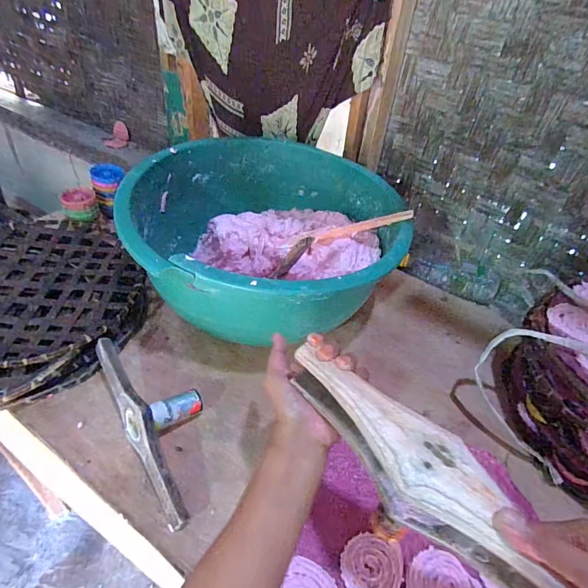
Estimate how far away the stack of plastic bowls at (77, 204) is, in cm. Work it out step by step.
Opposite edges: (60, 203), (97, 203)
Real span ~ 7.2 cm
Apparent span = 97 - 60 = 37 px
Focal length ~ 400 px
Distance = focal length * real span / apparent span = 400 * 7.2 / 37 = 77.8 cm
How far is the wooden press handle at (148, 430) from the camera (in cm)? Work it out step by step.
Opposite edges: (103, 337), (176, 531)
Real span ~ 26.6 cm
Apparent span = sqrt((176 - 103)**2 + (531 - 337)**2) = 207 px
Distance = focal length * real span / apparent span = 400 * 26.6 / 207 = 51.4 cm
